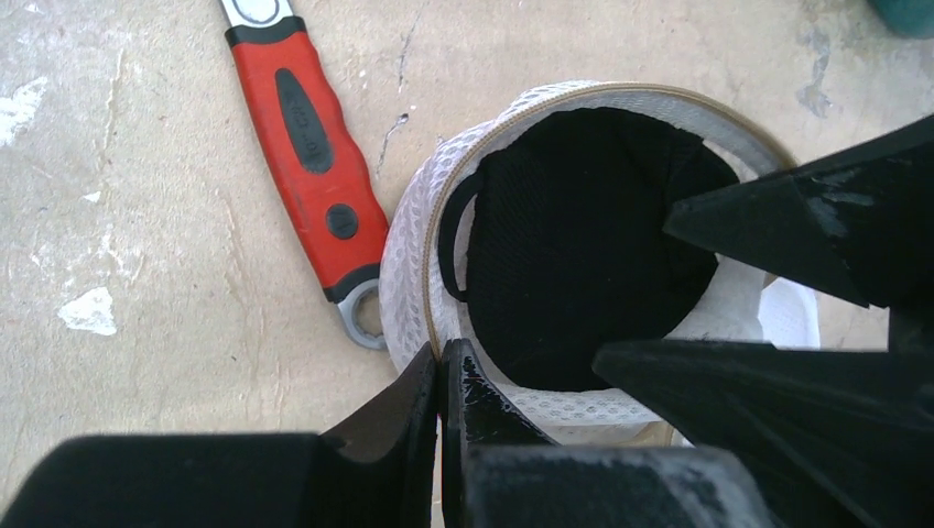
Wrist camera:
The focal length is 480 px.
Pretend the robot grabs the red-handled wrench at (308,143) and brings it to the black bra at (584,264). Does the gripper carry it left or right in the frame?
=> Right.
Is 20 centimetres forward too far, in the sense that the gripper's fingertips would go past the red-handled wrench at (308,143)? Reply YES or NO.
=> YES.
